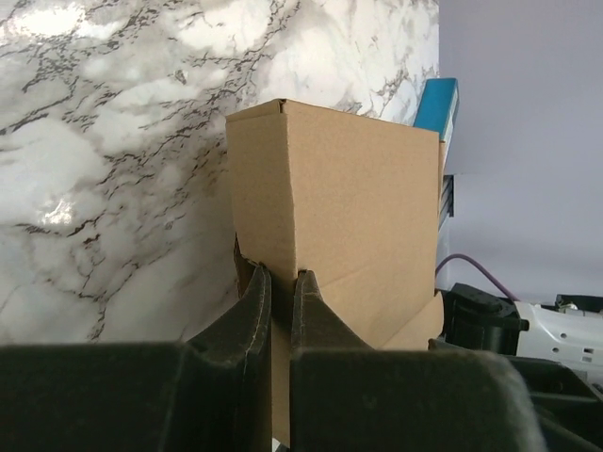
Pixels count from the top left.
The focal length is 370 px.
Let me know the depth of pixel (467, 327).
Maybe 0.428 metres.
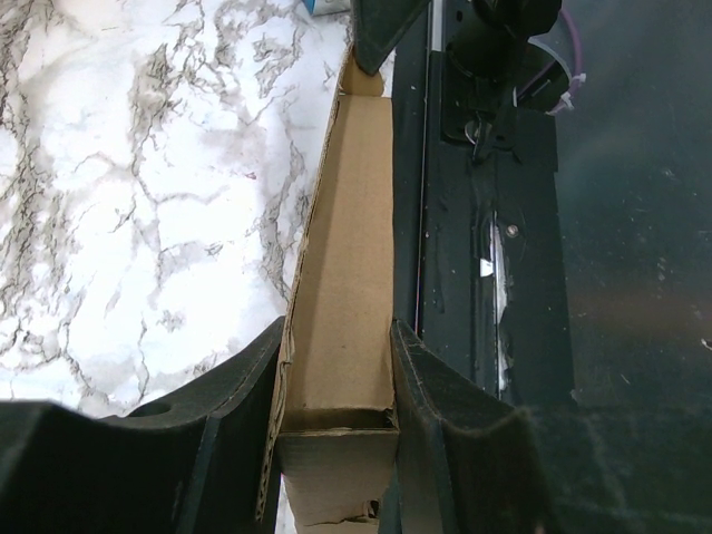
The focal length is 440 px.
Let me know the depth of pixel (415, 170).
Maybe 0.386 metres.
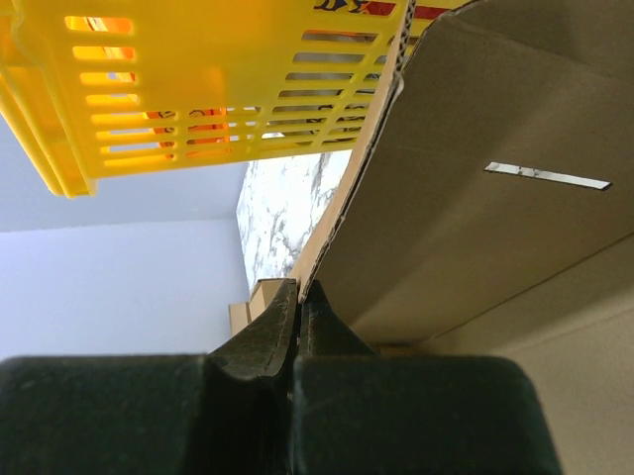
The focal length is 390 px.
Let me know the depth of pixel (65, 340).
Maybe 0.735 metres.
